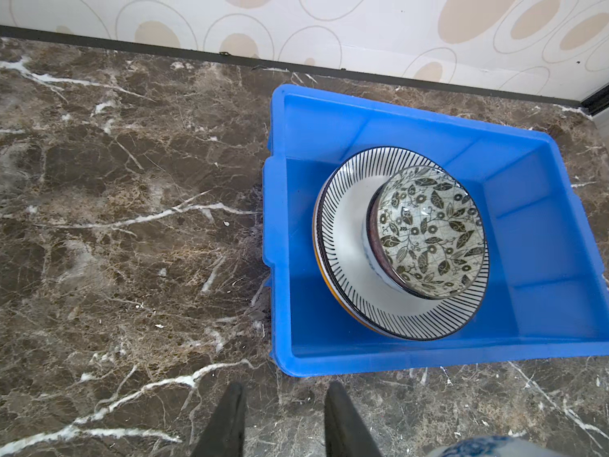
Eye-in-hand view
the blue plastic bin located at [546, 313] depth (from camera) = 33 cm
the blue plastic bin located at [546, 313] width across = 24 cm
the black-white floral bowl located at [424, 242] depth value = 30 cm
